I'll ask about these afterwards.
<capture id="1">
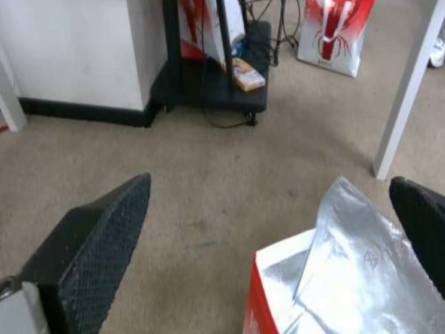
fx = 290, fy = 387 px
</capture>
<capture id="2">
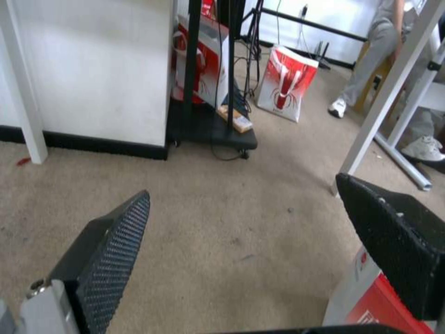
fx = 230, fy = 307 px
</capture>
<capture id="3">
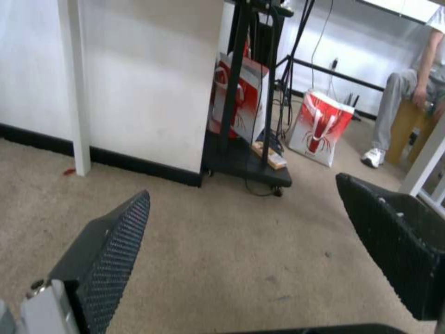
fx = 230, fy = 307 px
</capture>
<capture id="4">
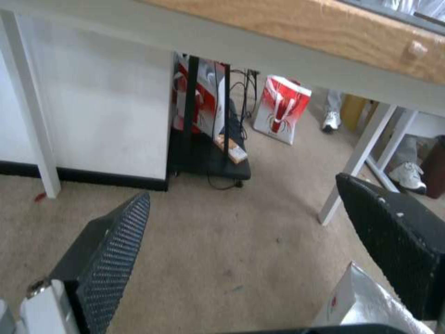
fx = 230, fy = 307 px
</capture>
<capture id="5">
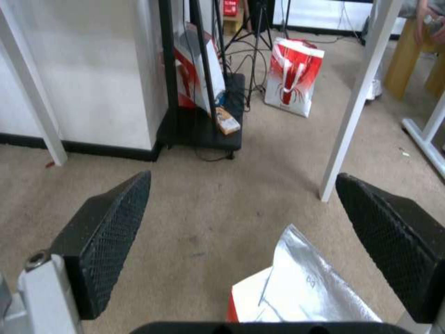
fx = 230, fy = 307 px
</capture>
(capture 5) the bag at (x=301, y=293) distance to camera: 536 mm
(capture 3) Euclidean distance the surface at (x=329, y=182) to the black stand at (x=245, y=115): 620 mm
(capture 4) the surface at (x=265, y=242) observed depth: 995 mm
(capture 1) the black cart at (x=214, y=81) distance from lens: 1117 mm
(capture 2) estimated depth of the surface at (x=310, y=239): 843 mm
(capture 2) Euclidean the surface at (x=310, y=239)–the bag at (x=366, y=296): 422 mm
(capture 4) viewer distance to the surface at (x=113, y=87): 794 mm
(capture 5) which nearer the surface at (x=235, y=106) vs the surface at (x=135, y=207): the surface at (x=135, y=207)
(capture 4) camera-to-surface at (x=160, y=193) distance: 1029 mm
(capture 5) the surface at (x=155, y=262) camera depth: 781 mm
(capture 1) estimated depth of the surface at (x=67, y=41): 951 mm
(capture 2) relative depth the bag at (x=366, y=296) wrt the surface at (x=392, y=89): -379 mm
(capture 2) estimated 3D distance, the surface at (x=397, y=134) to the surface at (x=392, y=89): 847 mm
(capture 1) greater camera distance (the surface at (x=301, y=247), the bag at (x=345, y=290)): the bag at (x=345, y=290)
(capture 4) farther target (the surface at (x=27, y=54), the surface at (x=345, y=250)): the surface at (x=345, y=250)
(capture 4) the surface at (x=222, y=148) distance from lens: 1217 mm
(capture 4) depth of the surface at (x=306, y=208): 1202 mm
